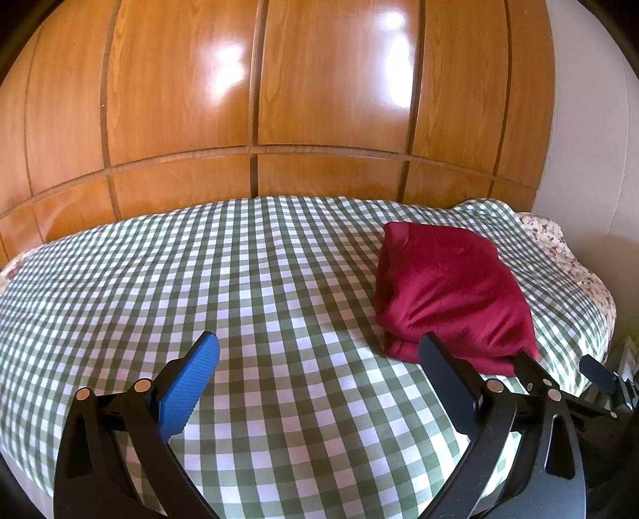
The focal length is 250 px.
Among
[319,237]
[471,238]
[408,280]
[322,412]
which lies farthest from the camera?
[319,237]

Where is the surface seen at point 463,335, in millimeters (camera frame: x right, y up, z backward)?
(147, -69, -217)

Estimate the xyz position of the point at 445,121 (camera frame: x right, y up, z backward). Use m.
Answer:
(0.358, 0.426, -0.552)

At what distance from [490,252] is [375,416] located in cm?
32.6

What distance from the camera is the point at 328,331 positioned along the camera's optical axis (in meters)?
0.281

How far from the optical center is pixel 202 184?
53.3 centimetres

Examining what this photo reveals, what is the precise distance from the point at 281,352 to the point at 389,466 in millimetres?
162

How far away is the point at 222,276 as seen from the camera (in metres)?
0.349

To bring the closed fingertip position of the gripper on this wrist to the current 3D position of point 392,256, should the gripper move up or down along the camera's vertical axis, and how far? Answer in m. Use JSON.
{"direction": "up", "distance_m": 0.052}

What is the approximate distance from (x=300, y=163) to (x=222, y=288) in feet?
1.242

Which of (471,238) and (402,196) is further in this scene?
(402,196)

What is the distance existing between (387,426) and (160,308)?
1.017 ft

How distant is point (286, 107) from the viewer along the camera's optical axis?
0.471 m

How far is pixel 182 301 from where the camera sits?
0.299m

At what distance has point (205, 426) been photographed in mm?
168

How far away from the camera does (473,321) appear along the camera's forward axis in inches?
8.80

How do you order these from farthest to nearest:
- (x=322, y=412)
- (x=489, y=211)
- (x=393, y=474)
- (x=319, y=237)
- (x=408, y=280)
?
(x=489, y=211) → (x=319, y=237) → (x=408, y=280) → (x=322, y=412) → (x=393, y=474)

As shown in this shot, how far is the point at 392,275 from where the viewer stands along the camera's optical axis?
0.271m

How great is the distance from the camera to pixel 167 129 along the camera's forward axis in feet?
1.403

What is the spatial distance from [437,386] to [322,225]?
43.1 centimetres

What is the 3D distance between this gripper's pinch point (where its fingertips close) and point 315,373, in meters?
0.126

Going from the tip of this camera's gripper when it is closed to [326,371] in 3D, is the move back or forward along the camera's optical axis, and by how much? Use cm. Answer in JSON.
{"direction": "forward", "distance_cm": 10.5}

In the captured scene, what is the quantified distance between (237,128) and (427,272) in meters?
0.502

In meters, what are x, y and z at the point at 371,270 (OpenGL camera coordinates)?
(0.080, -0.001, -0.383)

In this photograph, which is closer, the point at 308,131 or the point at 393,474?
the point at 393,474

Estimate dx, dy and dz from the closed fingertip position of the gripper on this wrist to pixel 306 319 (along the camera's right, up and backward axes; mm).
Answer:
(-17, -26, -164)

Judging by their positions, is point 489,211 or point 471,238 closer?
point 471,238
